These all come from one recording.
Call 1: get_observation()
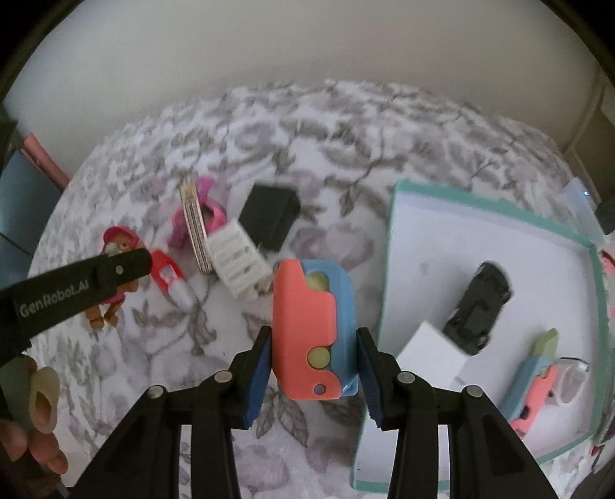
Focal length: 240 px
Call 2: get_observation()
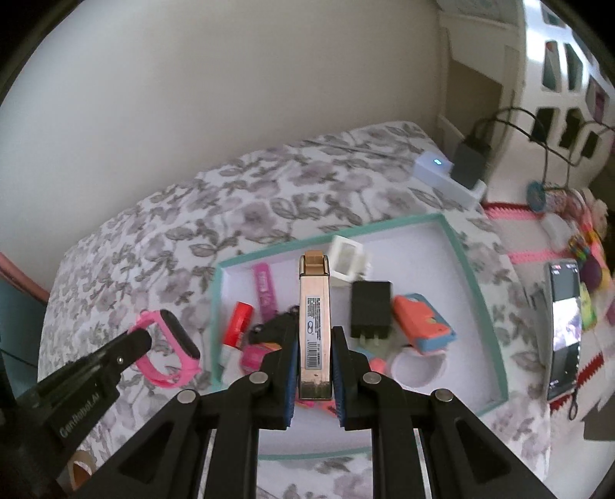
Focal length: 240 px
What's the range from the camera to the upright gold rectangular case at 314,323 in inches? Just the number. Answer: 4.4
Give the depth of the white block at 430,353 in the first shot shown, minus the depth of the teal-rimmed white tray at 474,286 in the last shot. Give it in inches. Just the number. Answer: -3.4
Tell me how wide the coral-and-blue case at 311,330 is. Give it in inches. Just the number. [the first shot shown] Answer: 1.5
